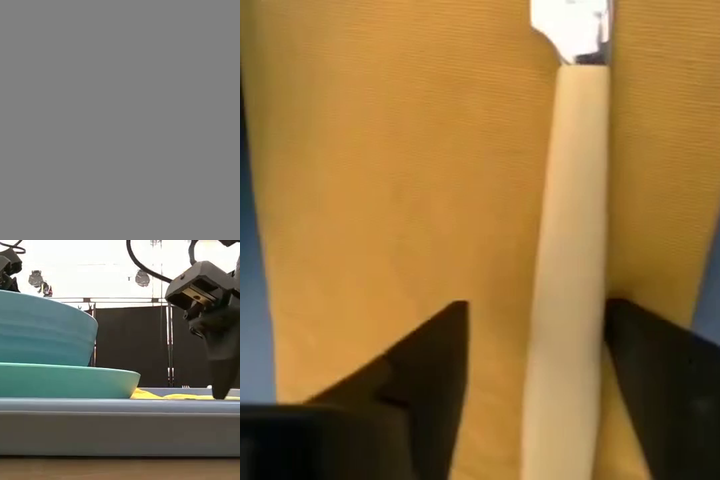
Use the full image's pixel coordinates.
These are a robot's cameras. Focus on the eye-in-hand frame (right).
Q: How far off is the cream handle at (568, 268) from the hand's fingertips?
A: 1.0 inches.
